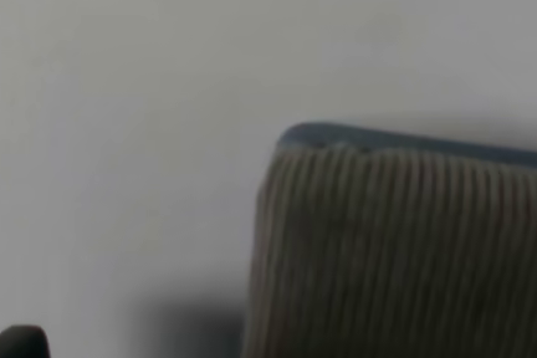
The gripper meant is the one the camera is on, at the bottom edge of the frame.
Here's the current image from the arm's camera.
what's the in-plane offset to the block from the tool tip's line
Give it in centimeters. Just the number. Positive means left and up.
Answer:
[-1.4, +1.4]
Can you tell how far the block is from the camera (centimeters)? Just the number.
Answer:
10.9
